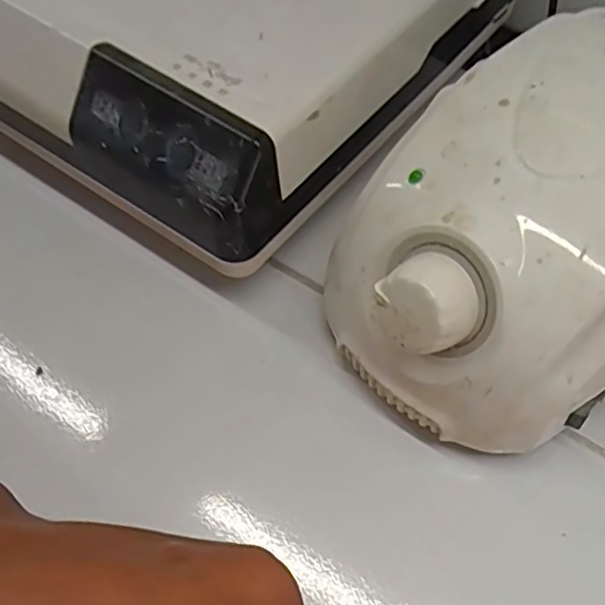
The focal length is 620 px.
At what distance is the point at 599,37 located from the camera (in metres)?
0.204

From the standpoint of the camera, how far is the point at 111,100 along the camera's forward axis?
22.4cm

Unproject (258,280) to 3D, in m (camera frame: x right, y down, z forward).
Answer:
(-0.016, -0.008, 0.252)

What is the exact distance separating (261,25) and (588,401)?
0.561ft

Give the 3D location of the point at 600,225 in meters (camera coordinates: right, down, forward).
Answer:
(0.084, -0.022, 0.169)

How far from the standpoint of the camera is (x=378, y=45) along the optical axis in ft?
0.756

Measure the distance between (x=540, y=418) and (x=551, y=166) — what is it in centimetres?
7.5

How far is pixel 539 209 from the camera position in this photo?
0.173m

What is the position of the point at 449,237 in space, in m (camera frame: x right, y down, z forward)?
(0.043, -0.018, 0.178)

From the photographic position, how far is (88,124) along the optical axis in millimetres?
231

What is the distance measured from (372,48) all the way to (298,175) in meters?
0.052

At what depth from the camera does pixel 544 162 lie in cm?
17.7

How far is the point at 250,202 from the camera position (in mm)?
213

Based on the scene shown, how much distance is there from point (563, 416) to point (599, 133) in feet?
0.282

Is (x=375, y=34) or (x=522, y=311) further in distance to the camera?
(x=375, y=34)

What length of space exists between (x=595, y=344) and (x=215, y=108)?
14.0 cm

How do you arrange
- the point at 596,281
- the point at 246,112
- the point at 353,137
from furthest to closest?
the point at 353,137 → the point at 246,112 → the point at 596,281

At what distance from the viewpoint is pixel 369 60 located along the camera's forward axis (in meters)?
0.228

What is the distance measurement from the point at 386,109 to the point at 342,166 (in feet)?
0.096

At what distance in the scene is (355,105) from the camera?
0.234 m

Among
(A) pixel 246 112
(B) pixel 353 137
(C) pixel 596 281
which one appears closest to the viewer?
(C) pixel 596 281

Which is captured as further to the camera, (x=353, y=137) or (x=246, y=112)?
(x=353, y=137)
